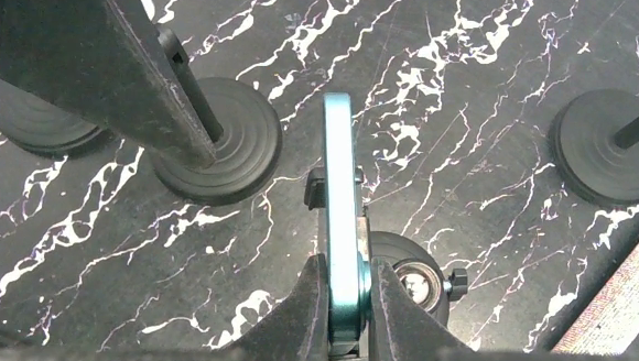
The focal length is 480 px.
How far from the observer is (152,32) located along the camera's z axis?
160 mm

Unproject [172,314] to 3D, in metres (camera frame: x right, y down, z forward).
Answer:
(-0.114, 0.105, 0.377)

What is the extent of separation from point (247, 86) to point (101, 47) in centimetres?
27.3

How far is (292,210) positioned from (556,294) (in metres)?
0.230

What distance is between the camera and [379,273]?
0.125m

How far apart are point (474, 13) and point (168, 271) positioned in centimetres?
36.4

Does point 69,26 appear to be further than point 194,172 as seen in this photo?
No

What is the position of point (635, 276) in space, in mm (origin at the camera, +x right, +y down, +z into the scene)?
(242, 74, 341)

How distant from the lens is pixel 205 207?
1.324ft

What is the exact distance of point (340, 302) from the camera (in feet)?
0.365

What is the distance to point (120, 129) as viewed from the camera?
0.182 m

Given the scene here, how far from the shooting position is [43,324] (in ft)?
1.240

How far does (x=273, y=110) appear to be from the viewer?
1.367 ft

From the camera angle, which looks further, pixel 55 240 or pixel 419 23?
pixel 419 23

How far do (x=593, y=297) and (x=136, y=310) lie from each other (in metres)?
0.370

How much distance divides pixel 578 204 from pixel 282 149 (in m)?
0.262

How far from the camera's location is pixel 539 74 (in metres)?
0.436

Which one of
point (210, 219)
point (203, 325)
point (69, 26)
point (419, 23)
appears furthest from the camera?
point (419, 23)

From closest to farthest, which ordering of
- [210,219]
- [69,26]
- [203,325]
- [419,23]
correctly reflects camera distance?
[69,26]
[203,325]
[210,219]
[419,23]

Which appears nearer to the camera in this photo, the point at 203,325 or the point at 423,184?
the point at 203,325

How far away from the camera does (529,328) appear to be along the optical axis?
0.366 meters

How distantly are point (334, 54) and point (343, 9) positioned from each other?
0.050 meters

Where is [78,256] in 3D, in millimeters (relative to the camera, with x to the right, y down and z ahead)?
(-192, 62, 393)
